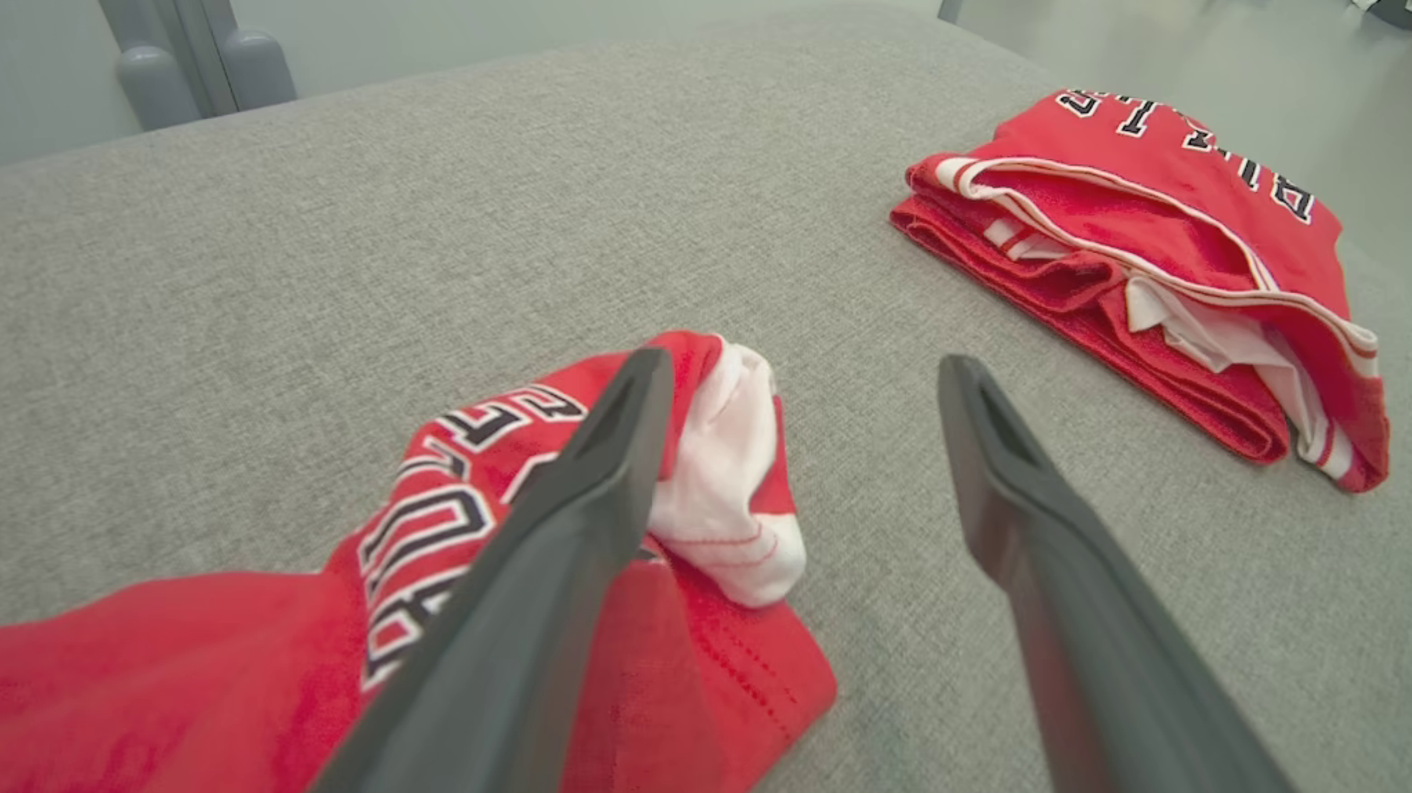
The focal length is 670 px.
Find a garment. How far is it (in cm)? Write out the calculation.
Position in the image: (1144, 238)
Endpoints: (994, 139), (1383, 396)
Size in the image = √((1383 − 994)² + (396 − 139)²) = 466 px
Real size ≈ 17.1 cm
Depth = focal length × real size / size in the image = 670 × 17.1 / 466 = 24.6 cm
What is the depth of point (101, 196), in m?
0.198
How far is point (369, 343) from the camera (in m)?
0.176
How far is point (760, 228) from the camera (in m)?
0.251
